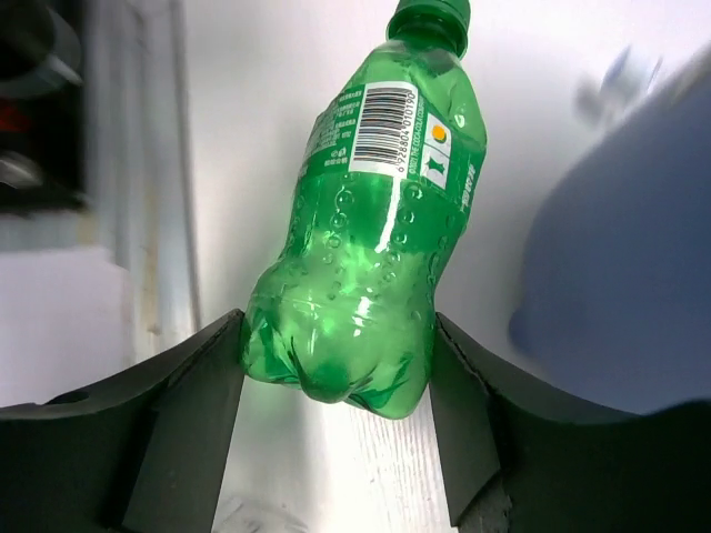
which one is more distant the spot at (368, 472) or the spot at (317, 356)
Use a full sentence.
=> Of the spot at (368, 472) and the spot at (317, 356), the more remote from the camera is the spot at (368, 472).
I'd like the distance from the camera to the spot at (309, 37). Use a full sentence.
=> The spot at (309, 37) appears at a camera distance of 12 in.
What distance is the spot at (602, 74) from the camera at? Use a full sentence.
=> By my estimate, the spot at (602, 74) is 14 in from the camera.
Less than 7.4 in from the camera: is that where the spot at (313, 74) is?
=> No
The spot at (276, 362) is it farther from camera than the spot at (154, 239)?
=> No
How far from the spot at (602, 74) is the spot at (317, 356)? Use a full sentence.
=> Going straight from the spot at (317, 356) to the spot at (602, 74) covers 14 in.
The spot at (313, 74) from the spot at (368, 472), distance? Use a full sentence.
=> The spot at (313, 74) and the spot at (368, 472) are 10 in apart.
